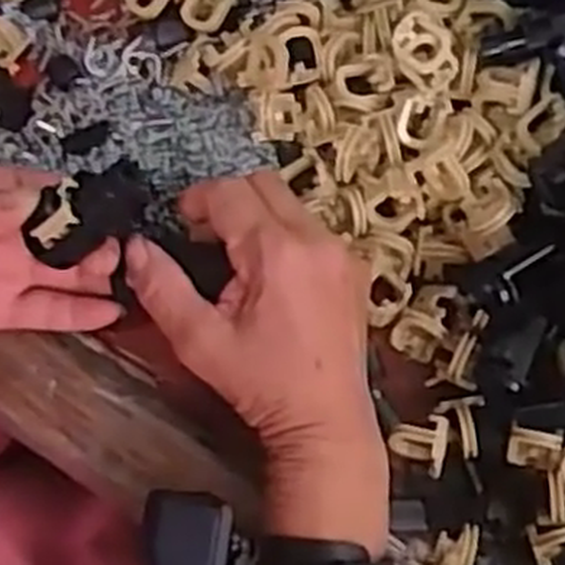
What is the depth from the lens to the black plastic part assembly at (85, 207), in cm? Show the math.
Edges: (24, 243), (145, 183)
True size parallel to the image plane ~ 5.1 cm
Apparent size = sqrt((145 - 24)**2 + (243 - 183)**2) = 135 px
Focal length ~ 1040 px
Distance from the camera = focal length * true size / apparent size = 1040 * 5.1 / 135 = 39.3 cm
